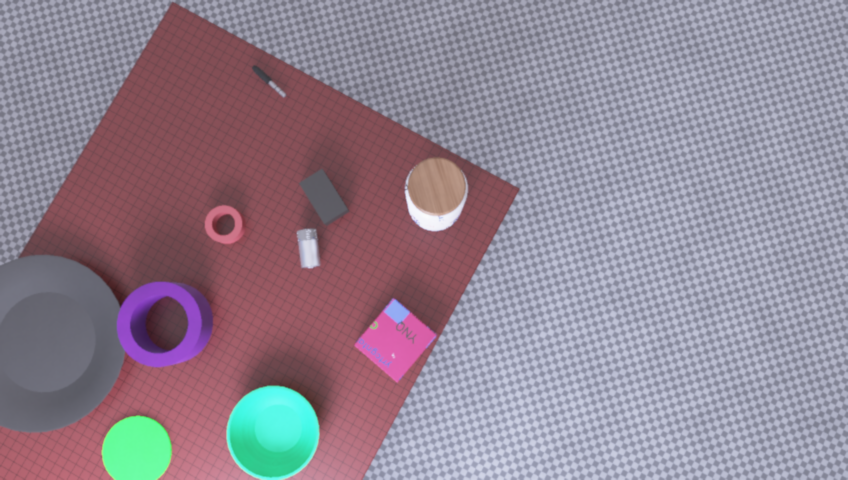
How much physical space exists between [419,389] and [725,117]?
951 millimetres

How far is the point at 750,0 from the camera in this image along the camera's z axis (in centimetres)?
158.0

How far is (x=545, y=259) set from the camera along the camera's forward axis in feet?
5.011

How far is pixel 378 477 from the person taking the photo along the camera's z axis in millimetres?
1486

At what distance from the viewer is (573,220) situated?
1535 millimetres

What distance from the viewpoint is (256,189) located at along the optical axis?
92.7 cm

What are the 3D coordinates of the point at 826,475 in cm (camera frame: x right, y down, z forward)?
(89.8, 52.5, 148.3)

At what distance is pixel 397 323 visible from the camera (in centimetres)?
88.4

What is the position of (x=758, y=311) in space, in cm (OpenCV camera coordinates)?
(76.2, 16.3, 151.5)

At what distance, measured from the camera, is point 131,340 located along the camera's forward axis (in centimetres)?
86.2

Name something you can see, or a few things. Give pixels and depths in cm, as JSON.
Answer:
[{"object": "coaster", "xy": [137, 449], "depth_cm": 89.3}]

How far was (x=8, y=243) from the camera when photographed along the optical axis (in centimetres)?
153.5

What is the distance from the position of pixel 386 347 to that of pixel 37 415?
0.475 m

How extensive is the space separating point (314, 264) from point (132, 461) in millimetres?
359

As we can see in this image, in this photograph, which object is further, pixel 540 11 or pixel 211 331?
pixel 540 11

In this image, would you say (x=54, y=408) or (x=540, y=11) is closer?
(x=54, y=408)

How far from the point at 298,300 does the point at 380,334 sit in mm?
126
